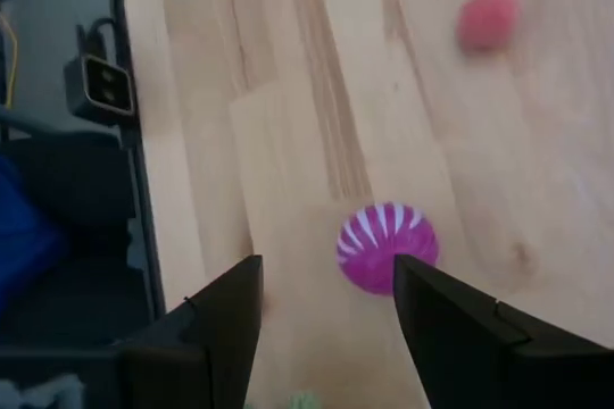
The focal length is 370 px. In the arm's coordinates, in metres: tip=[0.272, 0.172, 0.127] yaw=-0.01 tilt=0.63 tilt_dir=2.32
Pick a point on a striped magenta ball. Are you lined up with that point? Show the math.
Striped magenta ball: at (387, 231)
Spot straight below the gripper: (405, 253)
Gap right in the picture: about 0.000 m
Gap up in the picture: about 0.013 m
Picture right, in the arm's axes = (cos(yaw), sin(yaw)) = (cos(-0.01), sin(-0.01)) = (1.000, -0.010)
Picture up, in the arm's axes = (-sin(yaw), cos(yaw)) = (0.010, 1.000)
Move = gap right * picture right + gap up * picture up = 0.000 * (1.000, -0.010) + 0.013 * (0.010, 1.000) = (0.000, 0.013) m
Goal = tip + move = (0.272, 0.172) + (0.000, 0.013) = (0.272, 0.185) m
Length of the move = sqrt(0.000^2 + 0.013^2) = 0.013 m
Lined up (within 0.02 m)? 0.013 < 0.02, so yes
